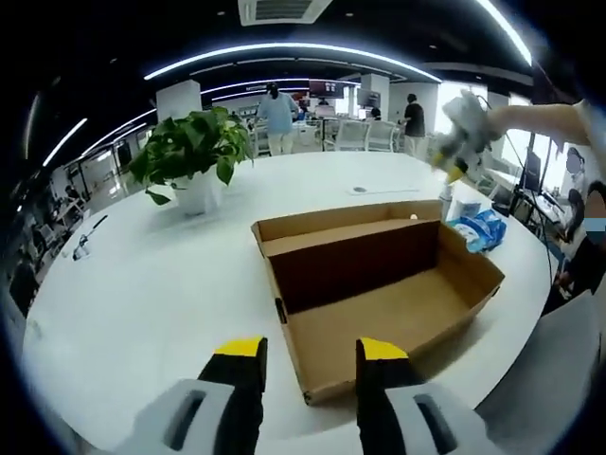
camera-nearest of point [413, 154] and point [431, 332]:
point [431, 332]
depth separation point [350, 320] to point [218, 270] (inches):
3
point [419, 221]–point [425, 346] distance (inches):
8
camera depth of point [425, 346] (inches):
6
